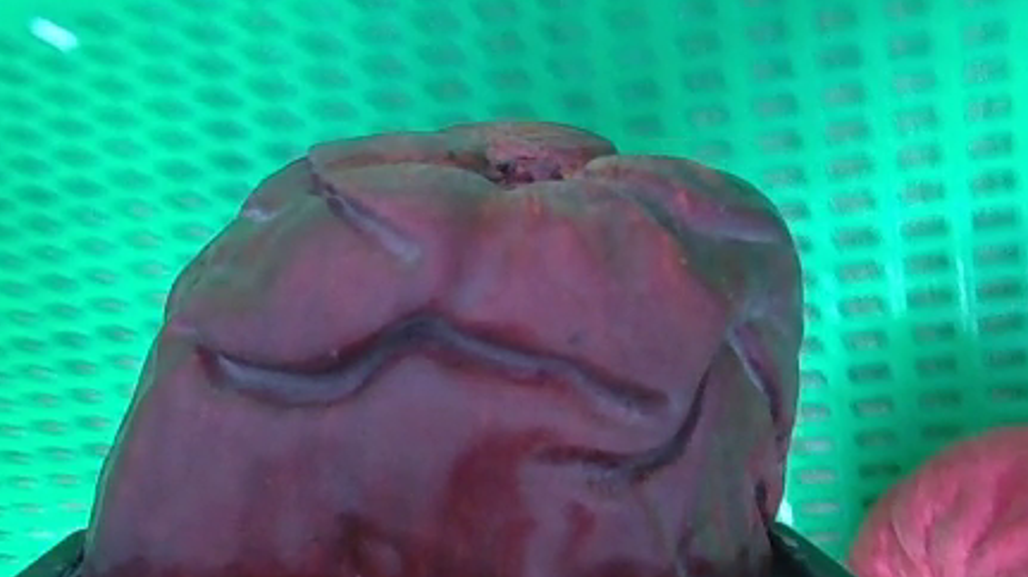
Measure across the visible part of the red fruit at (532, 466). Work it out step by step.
Actual span ≈ 6.1 cm
Edge pixels: (108, 466), (783, 466)
Apparent span = 783 − 108 = 675 px
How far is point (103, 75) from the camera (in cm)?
19.7
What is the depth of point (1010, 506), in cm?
16.1
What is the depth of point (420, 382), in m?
0.08
